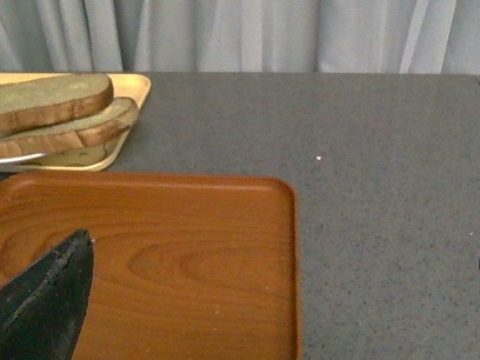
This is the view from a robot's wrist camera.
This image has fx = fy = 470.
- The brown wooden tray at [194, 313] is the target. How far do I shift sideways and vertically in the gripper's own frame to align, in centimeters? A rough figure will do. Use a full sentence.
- Aligning the claw with the brown wooden tray at [194, 313] in the end effector's frame takes 5 cm to the left and 23 cm down.
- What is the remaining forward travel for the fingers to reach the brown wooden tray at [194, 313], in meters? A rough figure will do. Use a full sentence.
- In the pointing direction, the distance still to close between the jaws and the brown wooden tray at [194, 313] is 0.17 m.
